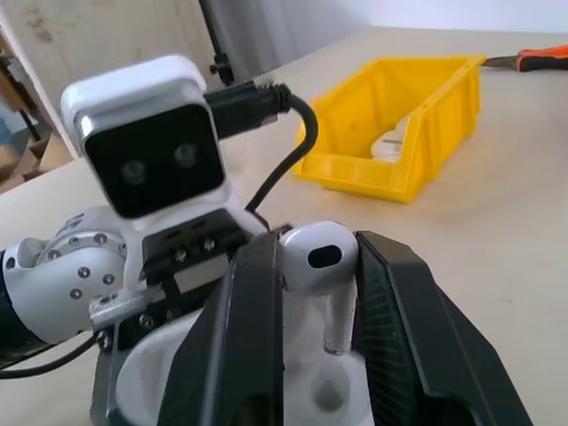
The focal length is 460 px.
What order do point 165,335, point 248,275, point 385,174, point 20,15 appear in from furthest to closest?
point 20,15 > point 385,174 > point 165,335 > point 248,275

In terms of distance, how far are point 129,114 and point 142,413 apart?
89 millimetres

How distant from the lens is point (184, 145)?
0.160 meters

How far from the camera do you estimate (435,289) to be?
7.1 cm

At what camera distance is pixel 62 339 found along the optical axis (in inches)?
9.71

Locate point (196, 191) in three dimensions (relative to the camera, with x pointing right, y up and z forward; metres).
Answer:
(-0.033, 0.008, 0.174)

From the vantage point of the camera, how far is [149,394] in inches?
4.55

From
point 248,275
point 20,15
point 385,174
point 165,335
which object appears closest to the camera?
point 248,275

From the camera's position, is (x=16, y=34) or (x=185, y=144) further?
(x=16, y=34)

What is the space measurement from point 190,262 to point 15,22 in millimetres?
994

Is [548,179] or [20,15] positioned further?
[20,15]

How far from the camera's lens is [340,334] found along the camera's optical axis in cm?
11.0

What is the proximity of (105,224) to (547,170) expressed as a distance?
0.378m

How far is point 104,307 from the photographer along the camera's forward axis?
0.161 meters

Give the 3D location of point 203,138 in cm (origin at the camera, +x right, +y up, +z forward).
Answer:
(-2.8, 2.6, 16.1)

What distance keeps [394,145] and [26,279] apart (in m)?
0.343

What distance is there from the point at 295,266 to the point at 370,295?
0.062 feet

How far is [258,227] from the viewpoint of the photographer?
0.587ft

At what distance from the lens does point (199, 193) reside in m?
0.176

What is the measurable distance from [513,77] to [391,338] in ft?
2.051

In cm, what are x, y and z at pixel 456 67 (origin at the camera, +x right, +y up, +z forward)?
(18.0, 15.2, 47.6)

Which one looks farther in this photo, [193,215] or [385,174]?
[385,174]

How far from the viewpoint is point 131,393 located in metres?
0.117
